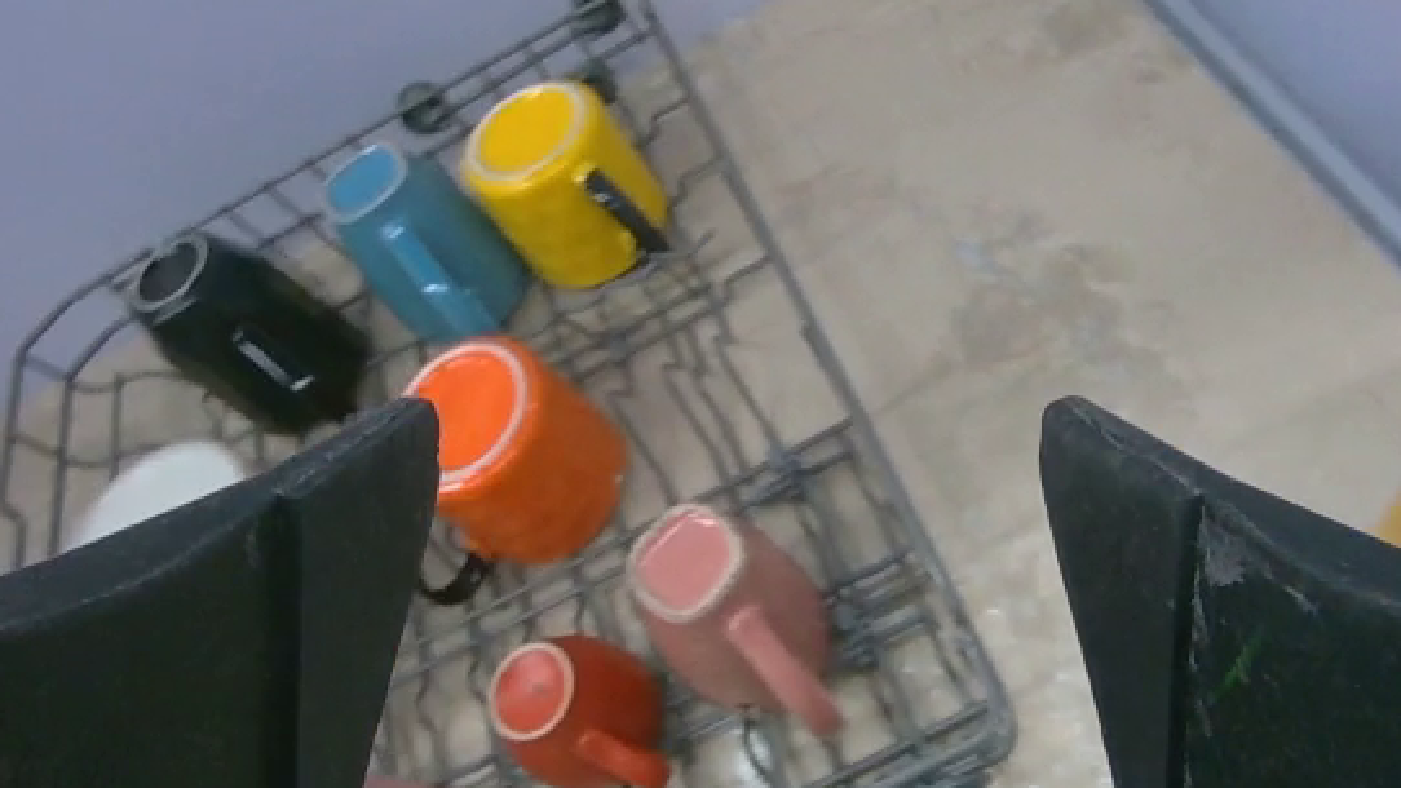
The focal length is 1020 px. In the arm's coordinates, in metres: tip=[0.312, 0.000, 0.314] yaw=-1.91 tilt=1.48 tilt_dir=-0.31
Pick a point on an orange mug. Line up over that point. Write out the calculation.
Orange mug: pixel (577, 706)
Where the gripper would land: (1011, 766)
Offset right in the picture ≈ -0.157 m
Offset up in the picture ≈ 0.022 m
Picture right, in the arm's axes = (cos(yaw), sin(yaw)) = (cos(-1.91), sin(-1.91)) = (-0.333, -0.943)
Picture up, in the arm's axes = (-sin(yaw), cos(yaw)) = (0.943, -0.333)
Move = offset right * picture right + offset up * picture up = -0.157 * (-0.333, -0.943) + 0.022 * (0.943, -0.333) = (0.073, 0.141) m
New position = tip + move = (0.312, 0.000) + (0.073, 0.141) = (0.385, 0.141) m
Length of the move = sqrt(0.073^2 + 0.141^2) = 0.159 m
Lined up before moving (within 0.02 m)? 0.159 >= 0.02, so no
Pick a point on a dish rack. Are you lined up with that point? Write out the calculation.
Dish rack: pixel (704, 350)
Where the gripper would land: (1011, 766)
Offset right in the picture ≈ -0.130 m
Offset up in the picture ≈ 0.213 m
Picture right, in the arm's axes = (cos(yaw), sin(yaw)) = (cos(-1.91), sin(-1.91)) = (-0.333, -0.943)
Picture up, in the arm's axes = (-sin(yaw), cos(yaw)) = (0.943, -0.333)
Move = offset right * picture right + offset up * picture up = -0.130 * (-0.333, -0.943) + 0.213 * (0.943, -0.333) = (0.244, 0.052) m
New position = tip + move = (0.312, 0.000) + (0.244, 0.052) = (0.556, 0.052) m
Length of the move = sqrt(0.244^2 + 0.052^2) = 0.249 m
Lined up (within 0.02 m)? 0.249 >= 0.02, so no
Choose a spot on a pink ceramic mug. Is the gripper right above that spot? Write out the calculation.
Pink ceramic mug: pixel (732, 611)
Where the gripper would land: (1011, 766)
Offset right in the picture ≈ -0.081 m
Offset up in the picture ≈ 0.043 m
Picture right, in the arm's axes = (cos(yaw), sin(yaw)) = (cos(-1.91), sin(-1.91)) = (-0.333, -0.943)
Picture up, in the arm's axes = (-sin(yaw), cos(yaw)) = (0.943, -0.333)
Move = offset right * picture right + offset up * picture up = -0.081 * (-0.333, -0.943) + 0.043 * (0.943, -0.333) = (0.068, 0.062) m
New position = tip + move = (0.312, 0.000) + (0.068, 0.062) = (0.380, 0.062) m
Length of the move = sqrt(0.068^2 + 0.062^2) = 0.092 m
Lined up (within 0.02 m)? 0.092 >= 0.02, so no
